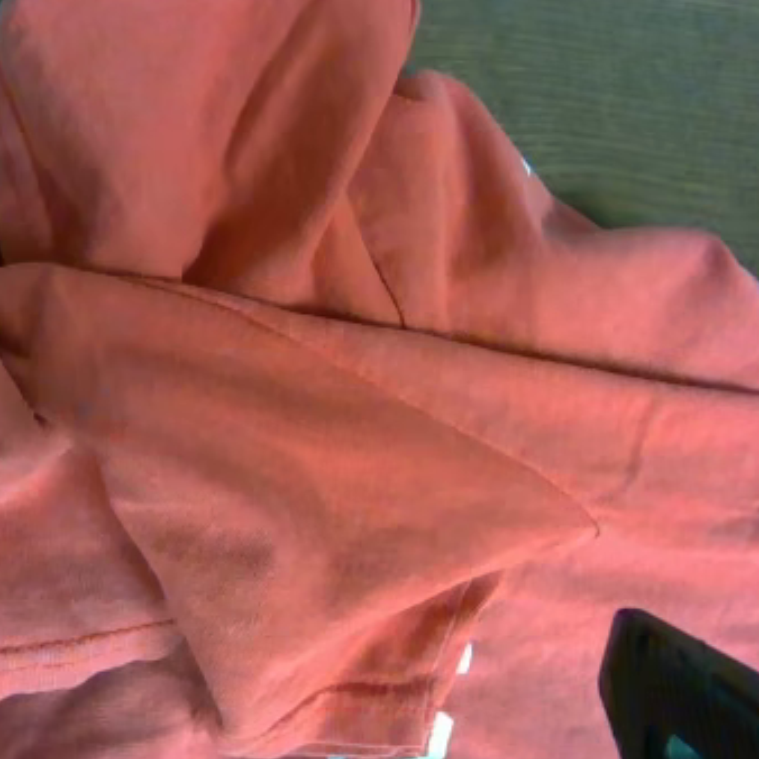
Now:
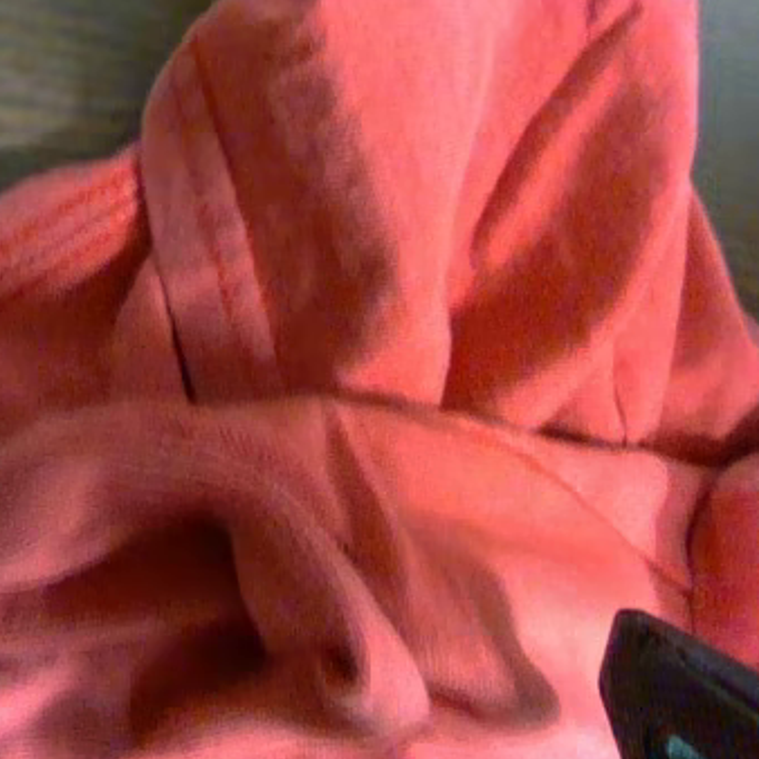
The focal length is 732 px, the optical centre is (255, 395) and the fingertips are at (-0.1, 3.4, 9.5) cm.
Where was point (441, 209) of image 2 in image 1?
[134, 138]
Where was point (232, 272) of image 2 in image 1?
[24, 193]
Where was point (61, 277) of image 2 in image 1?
out of view
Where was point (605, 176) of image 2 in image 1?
[318, 108]
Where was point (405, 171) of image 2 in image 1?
[99, 111]
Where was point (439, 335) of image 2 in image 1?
[161, 230]
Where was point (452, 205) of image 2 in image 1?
[187, 136]
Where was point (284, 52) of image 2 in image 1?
[12, 39]
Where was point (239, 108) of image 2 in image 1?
[8, 81]
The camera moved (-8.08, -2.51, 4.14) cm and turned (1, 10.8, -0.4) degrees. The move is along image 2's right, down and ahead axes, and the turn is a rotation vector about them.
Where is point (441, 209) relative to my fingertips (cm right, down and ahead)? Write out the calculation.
In image 1: (134, 138)
Lens distortion: small
With the camera's turn undone = (134, 138) rotated by (-1, -10.8, 0.4) degrees = (-11, 138)
Disparity in x = -11 - 441 = -452 px
Pixels from centre = -11 - 255 = -266 px
Depth = (focal length * move right - pixels from centre * move ahead) / disparity = (732 * (-8.08) - (-266) * 4.14) / (-452) = (-5914.56 - (-1101.24)) / (-452) = -4813.32 / (-452) = 10.6 cm
Right of the camera = (x - centre x) * depth / focal length = (441 - 255) * 10.6 / 732 = 2.7 cm
Down from the camera = (y - centre y) * depth / focal length = (209 - 395) * 10.6 / 732 = -2.7 cm
Offset = (right, down, depth) - fingertips = (2.7, -2.7, 10.6) - (-0.1, 3.4, 9.5) = (2.8, -6.1, 1.1) cm
Is that point where the fingertips would close? no
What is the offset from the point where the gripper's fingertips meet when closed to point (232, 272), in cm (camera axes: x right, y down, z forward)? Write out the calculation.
In image 1: (24, 193)
Lens distortion: small
With the camera's turn undone = (24, 193) rotated by (-1, -10.8, 0.4) degrees = (-136, 188)
Disparity in x = -136 - 232 = -368 px
Pixels from centre = -136 - 255 = -391 px
Depth = (focal length * move right - pixels from centre * move ahead) / disparity = (732 * (-8.08) - (-391) * 4.14) / (-368) = (-5914.56 - (-1618.74)) / (-368) = -4295.82 / (-368) = 11.7 cm
Right of the camera = (x - centre x) * depth / focal length = (232 - 255) * 11.7 / 732 = -0.4 cm
Down from the camera = (y - centre y) * depth / focal length = (272 - 395) * 11.7 / 732 = -2.0 cm
Offset = (right, down, depth) - fingertips = (-0.4, -2.0, 11.7) - (-0.1, 3.4, 9.5) = (-0.3, -5.4, 2.2) cm
Is that point where the fingertips would close? no
